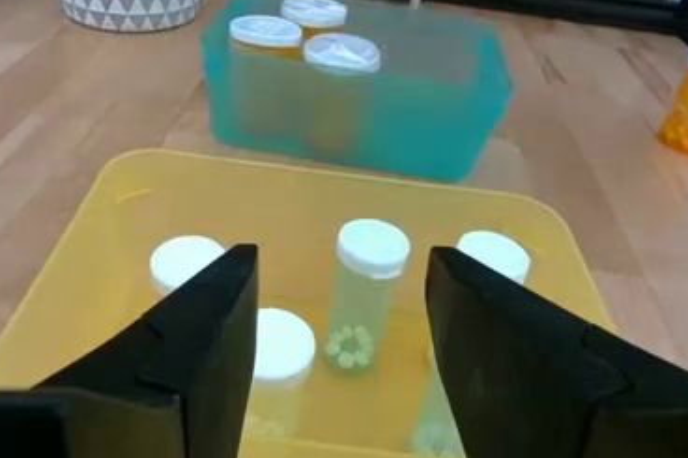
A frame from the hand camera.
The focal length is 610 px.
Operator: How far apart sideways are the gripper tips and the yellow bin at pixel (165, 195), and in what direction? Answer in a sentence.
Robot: Measured left/right from the fingertips, the yellow bin at pixel (165, 195) sits 64 mm to the left.
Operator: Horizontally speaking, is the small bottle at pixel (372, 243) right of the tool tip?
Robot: Yes
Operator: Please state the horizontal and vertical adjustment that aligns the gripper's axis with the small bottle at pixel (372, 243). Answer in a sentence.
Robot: Aligning the claw with the small bottle at pixel (372, 243) in the gripper's own frame takes 21 mm to the right and 46 mm down.
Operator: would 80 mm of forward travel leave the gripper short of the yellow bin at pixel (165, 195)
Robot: Yes
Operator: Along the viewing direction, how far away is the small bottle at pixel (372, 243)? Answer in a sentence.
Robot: Relative to the camera, the small bottle at pixel (372, 243) sits at a depth of 226 mm.
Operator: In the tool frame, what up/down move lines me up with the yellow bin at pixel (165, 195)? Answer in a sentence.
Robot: The up/down move of the end effector in its own frame that lines it up with the yellow bin at pixel (165, 195) is 43 mm down.
